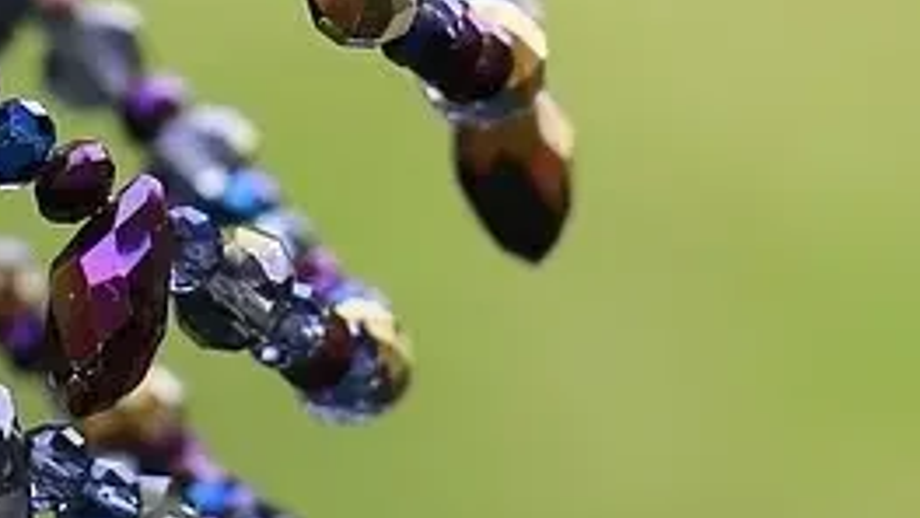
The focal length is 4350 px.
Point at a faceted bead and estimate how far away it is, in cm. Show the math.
Position in the image: (113, 299)
Edges: (82, 414), (145, 176)
Apparent span = √((145 − 82)² + (414 − 176)²) = 246 px
Physical span ≈ 1.2 cm
Distance from the camera = focal length × physical span ÷ apparent span = 4350 × 1.2 ÷ 246 = 21.2 cm
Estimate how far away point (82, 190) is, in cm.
21.0
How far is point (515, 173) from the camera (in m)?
0.229
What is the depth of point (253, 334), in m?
0.219
